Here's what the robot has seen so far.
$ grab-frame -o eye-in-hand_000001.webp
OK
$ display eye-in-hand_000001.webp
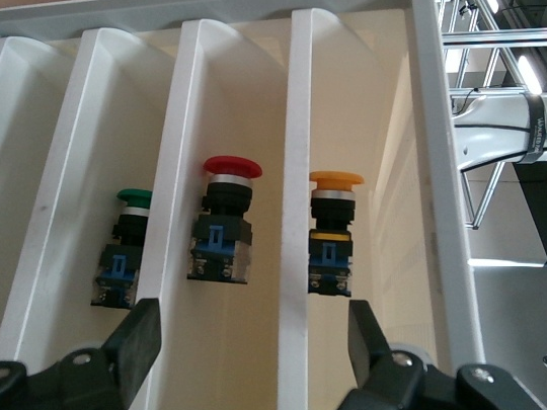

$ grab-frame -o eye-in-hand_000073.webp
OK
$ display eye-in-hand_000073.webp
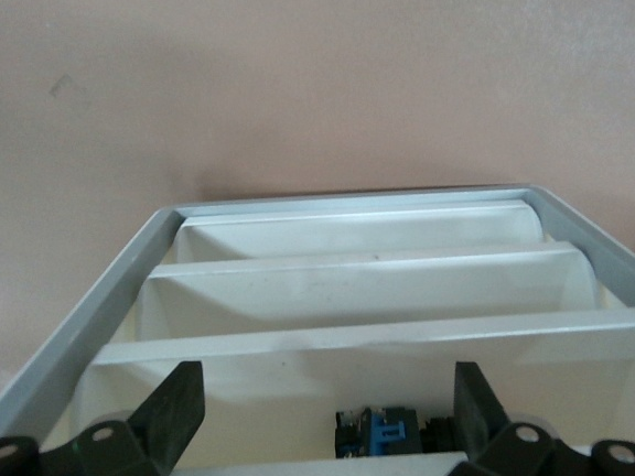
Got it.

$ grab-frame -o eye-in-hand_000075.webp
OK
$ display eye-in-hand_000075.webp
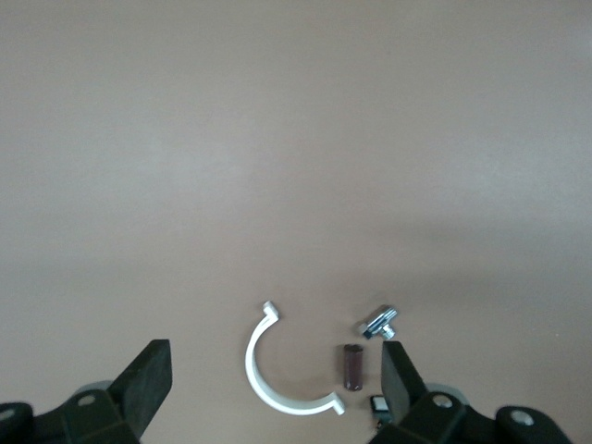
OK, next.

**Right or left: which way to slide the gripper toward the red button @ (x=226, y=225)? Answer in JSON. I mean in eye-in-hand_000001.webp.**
{"answer": "left"}

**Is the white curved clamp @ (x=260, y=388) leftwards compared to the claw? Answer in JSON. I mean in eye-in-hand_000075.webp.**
{"answer": true}

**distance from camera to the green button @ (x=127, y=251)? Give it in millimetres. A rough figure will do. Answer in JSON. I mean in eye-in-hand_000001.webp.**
{"answer_mm": 251}

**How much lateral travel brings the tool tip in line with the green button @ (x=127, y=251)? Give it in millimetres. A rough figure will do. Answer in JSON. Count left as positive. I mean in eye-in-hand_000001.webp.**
{"left_mm": 87}

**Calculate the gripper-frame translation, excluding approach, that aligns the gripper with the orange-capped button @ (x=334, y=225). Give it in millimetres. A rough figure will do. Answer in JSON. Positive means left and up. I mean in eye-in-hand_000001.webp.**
{"left_mm": -46, "up_mm": 24}

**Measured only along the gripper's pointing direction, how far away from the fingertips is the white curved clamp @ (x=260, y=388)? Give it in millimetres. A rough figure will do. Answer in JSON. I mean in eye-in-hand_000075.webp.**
{"answer_mm": 353}

